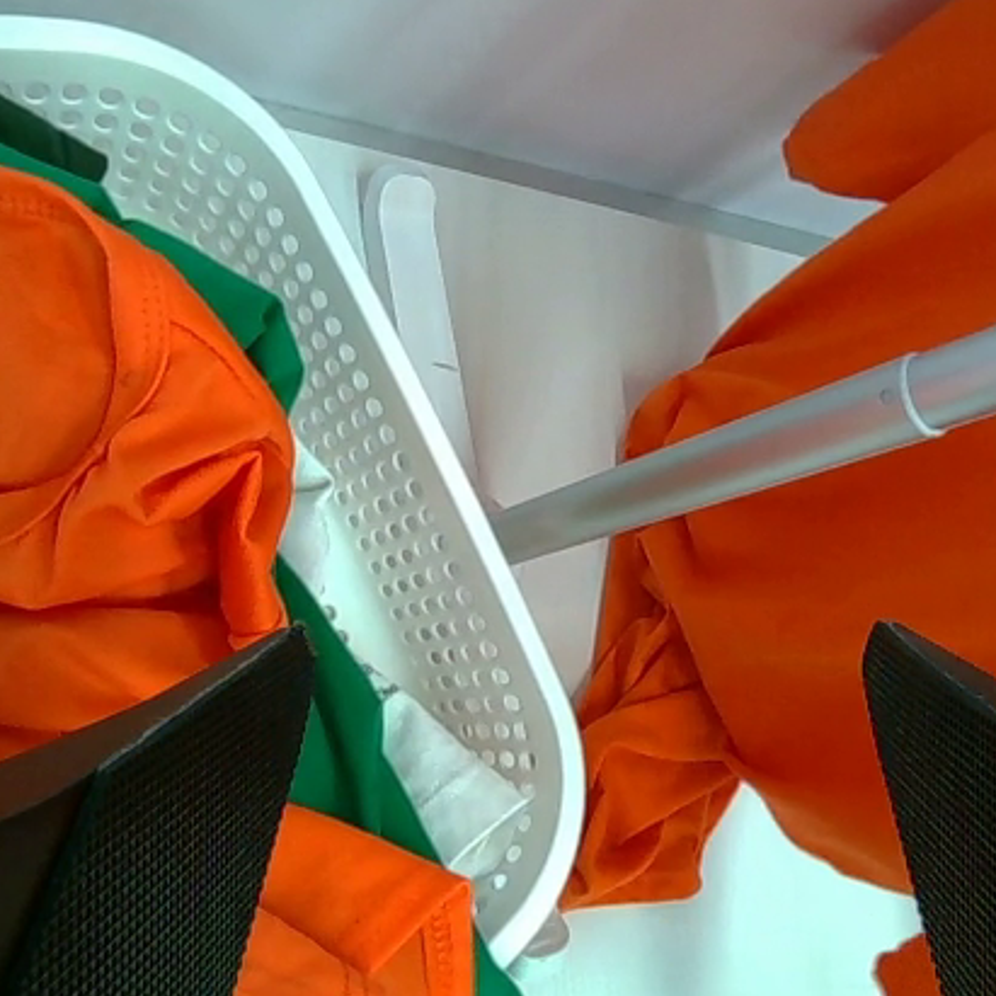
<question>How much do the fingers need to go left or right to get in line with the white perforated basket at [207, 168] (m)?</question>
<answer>0.144 m left</answer>
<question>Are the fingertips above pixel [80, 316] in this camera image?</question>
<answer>no</answer>
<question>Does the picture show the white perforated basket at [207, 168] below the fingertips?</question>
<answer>no</answer>
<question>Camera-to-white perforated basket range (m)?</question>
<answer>0.356 m</answer>
